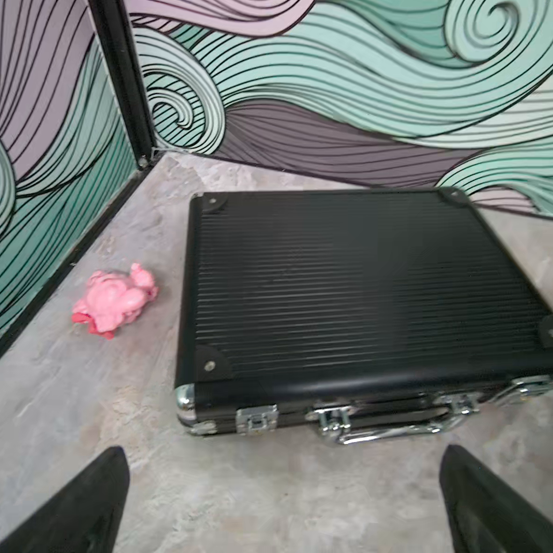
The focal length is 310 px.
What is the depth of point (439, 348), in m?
0.227
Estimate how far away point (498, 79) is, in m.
0.370
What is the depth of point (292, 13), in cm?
36.1
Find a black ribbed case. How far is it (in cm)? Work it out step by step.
Location: (364, 298)
Edges: (181, 313), (546, 305)
Apparent span = √((546 - 181)² + (313 - 305)²) = 365 px
Real span ≈ 29.1 cm
Distance from the camera = focal length × real span / apparent span = 310 × 29.1 / 365 = 24.7 cm
